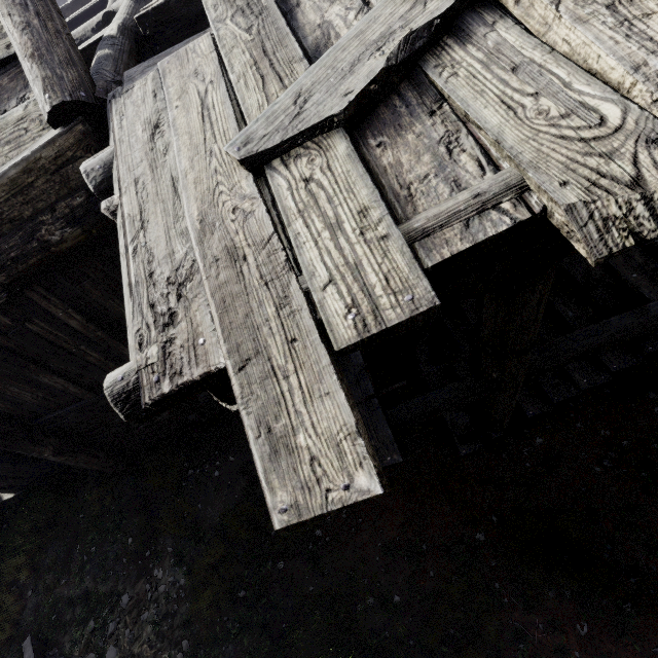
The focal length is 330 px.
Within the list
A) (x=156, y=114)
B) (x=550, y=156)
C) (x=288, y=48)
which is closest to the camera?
(x=550, y=156)

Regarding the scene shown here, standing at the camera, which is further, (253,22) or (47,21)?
(47,21)

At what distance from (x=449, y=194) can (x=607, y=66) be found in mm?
786

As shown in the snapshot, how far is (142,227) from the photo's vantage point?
206 centimetres

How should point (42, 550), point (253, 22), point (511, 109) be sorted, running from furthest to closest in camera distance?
point (42, 550) > point (253, 22) > point (511, 109)

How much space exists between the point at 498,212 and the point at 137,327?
6.20 ft

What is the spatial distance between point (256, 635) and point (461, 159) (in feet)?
22.2

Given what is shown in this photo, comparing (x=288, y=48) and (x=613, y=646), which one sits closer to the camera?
(x=288, y=48)

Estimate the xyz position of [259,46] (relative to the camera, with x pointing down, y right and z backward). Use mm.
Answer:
(-1840, -452, -2145)

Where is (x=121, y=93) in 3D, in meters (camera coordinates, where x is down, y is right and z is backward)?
(-1.88, -1.65, -2.62)

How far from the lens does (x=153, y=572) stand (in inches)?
237

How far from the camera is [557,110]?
4.57ft

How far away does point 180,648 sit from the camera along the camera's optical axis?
5.26 metres

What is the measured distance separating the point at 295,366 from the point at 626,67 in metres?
1.80

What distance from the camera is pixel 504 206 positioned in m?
1.40

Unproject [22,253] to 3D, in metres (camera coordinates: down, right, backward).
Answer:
(-0.76, -3.08, -3.30)

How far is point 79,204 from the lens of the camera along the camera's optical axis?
122 inches

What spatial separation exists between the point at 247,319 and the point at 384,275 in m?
0.68

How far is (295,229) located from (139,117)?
1828 millimetres

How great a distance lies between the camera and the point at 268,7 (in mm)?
2248

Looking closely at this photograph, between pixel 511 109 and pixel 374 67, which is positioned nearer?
pixel 511 109

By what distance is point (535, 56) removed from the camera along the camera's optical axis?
5.05ft

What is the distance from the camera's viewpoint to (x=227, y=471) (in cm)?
659
